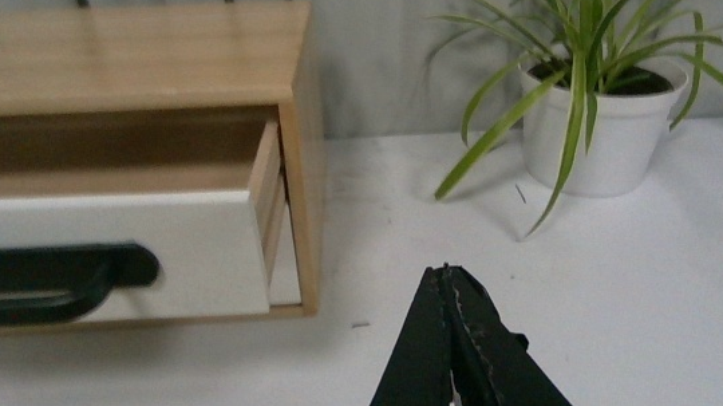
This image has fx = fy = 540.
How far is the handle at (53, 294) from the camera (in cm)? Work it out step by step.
Physical size ≈ 3.9 cm
Edge pixels: (51, 247), (55, 324)
Apparent size = √((55 − 51)² + (324 − 247)²) = 77 px
Depth = focal length × physical size / apparent size = 540 × 3.9 / 77 = 27.4 cm
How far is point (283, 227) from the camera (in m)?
0.405
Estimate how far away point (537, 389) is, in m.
0.068
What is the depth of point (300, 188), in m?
0.386
